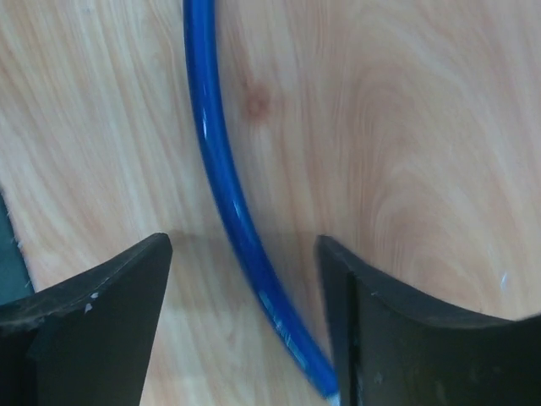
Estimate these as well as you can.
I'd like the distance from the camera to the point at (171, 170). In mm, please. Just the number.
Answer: 148
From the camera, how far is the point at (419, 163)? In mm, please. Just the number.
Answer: 146
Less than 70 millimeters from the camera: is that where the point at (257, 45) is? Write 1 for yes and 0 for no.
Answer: 0
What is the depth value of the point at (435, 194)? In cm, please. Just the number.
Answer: 14.8
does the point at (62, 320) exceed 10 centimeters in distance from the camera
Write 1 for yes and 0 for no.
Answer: 0
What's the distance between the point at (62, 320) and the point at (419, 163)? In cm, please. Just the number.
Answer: 13.2
